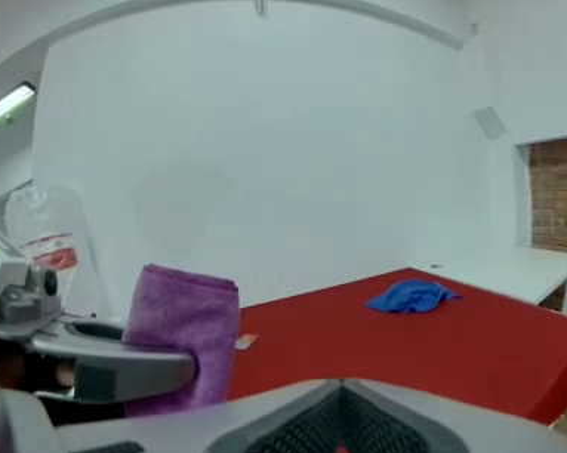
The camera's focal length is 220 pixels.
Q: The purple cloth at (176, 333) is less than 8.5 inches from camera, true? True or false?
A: true
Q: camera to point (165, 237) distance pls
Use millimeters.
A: Depth: 804 millimeters.
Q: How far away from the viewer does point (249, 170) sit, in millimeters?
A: Looks like 859 millimeters.
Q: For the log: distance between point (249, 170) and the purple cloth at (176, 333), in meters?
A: The distance is about 0.766 meters.
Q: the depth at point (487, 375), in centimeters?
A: The depth is 23.7 centimeters.
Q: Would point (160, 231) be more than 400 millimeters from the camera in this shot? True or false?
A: true
